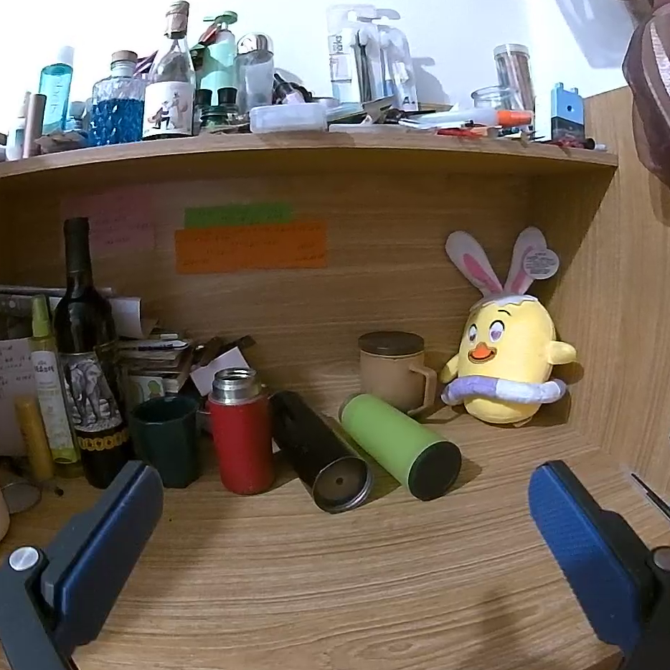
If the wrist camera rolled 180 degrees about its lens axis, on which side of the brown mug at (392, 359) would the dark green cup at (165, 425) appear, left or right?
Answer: right
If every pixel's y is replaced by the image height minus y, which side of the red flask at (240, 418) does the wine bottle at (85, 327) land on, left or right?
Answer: left
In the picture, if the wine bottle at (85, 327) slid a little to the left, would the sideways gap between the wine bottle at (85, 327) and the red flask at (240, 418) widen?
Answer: yes
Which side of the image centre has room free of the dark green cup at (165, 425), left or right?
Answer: right
